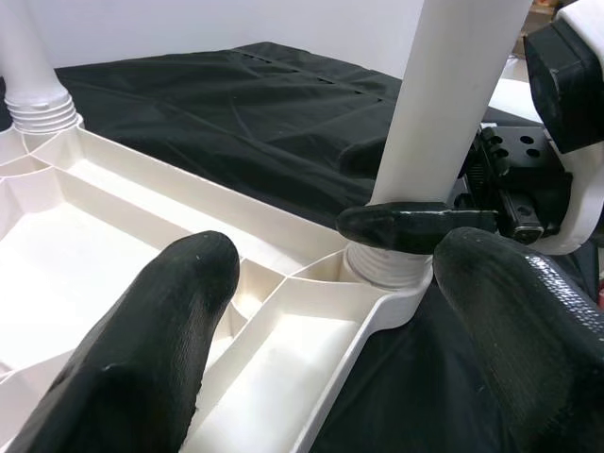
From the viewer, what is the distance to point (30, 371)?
0.502 feet

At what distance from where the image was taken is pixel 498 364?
0.07 metres

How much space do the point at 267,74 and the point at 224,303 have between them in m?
0.58

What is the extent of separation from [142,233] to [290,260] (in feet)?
0.34

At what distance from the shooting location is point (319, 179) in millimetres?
356

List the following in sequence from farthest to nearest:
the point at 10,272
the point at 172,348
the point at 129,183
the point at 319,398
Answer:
the point at 129,183, the point at 10,272, the point at 319,398, the point at 172,348

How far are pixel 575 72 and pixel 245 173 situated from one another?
0.28 metres

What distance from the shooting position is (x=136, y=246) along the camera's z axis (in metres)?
0.26

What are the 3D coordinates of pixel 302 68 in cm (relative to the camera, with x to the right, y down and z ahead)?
(-0.5, -26.2, 63.3)

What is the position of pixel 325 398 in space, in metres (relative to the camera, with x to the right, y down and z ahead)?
(0.009, 0.077, 0.169)

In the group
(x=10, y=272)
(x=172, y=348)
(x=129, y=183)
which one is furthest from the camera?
(x=129, y=183)

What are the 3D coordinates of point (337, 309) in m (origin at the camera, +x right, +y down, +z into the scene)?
(0.018, 0.048, 0.219)

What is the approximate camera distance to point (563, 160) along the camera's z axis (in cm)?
18.2

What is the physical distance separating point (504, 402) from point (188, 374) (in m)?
0.06

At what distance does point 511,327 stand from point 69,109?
1.259 feet

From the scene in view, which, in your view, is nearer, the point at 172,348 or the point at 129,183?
the point at 172,348

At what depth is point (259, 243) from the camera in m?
0.28

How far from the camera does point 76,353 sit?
5.9 cm

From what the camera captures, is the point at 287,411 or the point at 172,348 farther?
the point at 287,411

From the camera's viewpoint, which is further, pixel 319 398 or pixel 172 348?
pixel 319 398

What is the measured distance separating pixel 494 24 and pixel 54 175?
300 mm

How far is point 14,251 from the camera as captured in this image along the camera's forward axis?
250 millimetres

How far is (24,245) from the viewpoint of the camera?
0.26 metres
